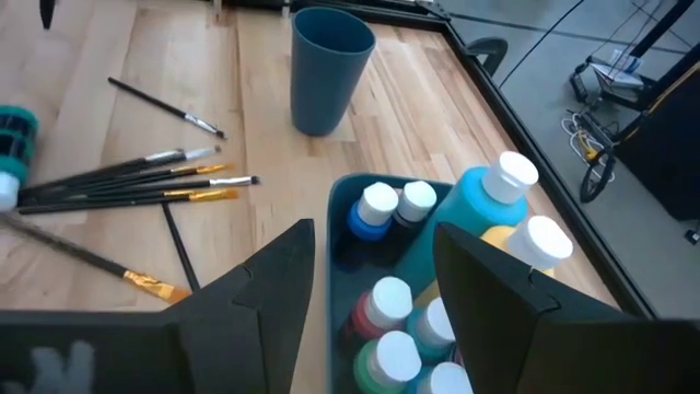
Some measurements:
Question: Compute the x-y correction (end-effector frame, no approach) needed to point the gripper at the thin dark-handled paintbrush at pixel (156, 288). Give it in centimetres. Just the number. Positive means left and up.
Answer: [+16.3, -11.1]

